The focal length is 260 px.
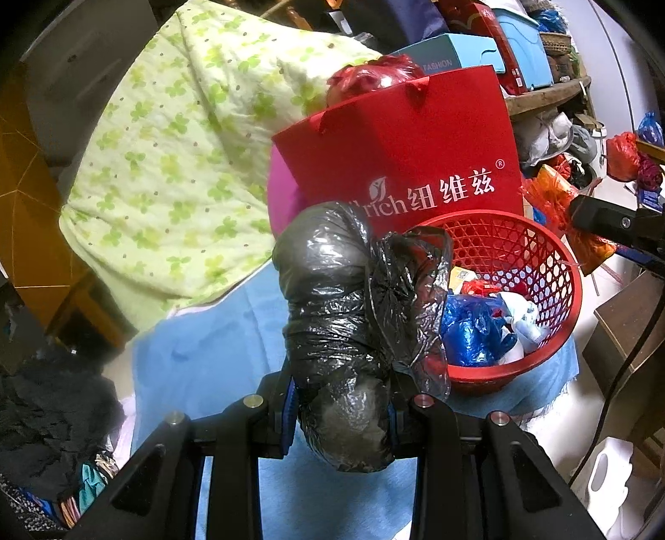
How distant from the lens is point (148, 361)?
638mm

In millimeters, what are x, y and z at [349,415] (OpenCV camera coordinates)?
(6, 50, 78)

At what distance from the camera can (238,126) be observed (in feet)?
2.415

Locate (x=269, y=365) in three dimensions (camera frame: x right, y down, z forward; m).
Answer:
(-0.118, 0.178, 0.451)

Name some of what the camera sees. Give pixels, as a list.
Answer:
- red basket (562, 291)

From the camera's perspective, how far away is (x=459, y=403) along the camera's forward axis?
25.0 centimetres

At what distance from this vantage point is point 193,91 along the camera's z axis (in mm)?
797

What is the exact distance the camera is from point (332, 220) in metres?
0.107

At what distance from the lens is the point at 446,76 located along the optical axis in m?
0.209

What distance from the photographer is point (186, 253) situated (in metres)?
0.937

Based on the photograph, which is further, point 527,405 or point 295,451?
point 295,451

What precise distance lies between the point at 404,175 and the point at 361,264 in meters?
0.251

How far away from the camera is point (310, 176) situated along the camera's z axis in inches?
14.93

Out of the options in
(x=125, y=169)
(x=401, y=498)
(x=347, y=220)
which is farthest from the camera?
(x=125, y=169)

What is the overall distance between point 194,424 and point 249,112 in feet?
2.852

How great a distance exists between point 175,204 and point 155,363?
648 mm

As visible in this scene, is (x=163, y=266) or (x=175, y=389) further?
(x=163, y=266)

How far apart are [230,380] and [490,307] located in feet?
1.607
